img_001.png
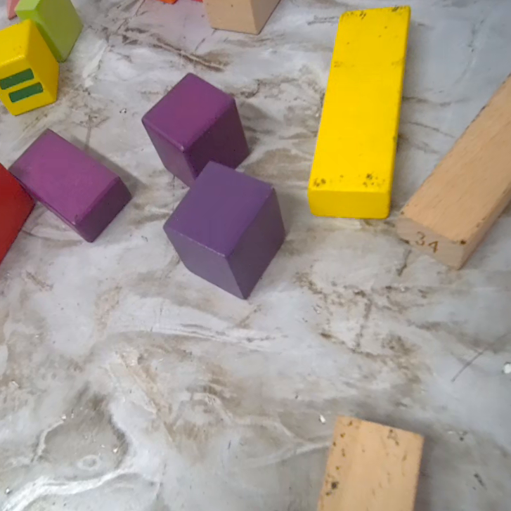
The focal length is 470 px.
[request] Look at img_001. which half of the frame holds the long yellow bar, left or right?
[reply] right
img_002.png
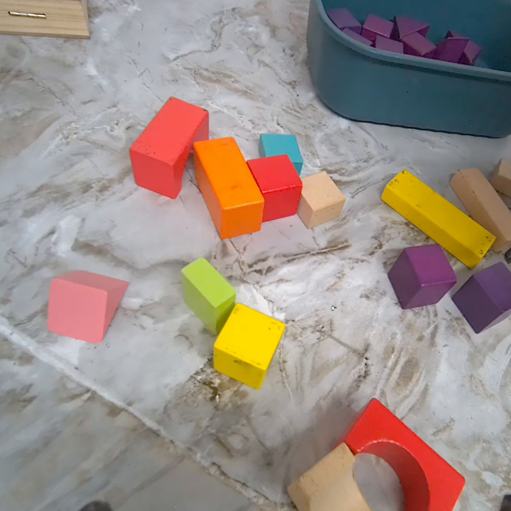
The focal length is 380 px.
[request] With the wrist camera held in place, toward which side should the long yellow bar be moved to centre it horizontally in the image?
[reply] left
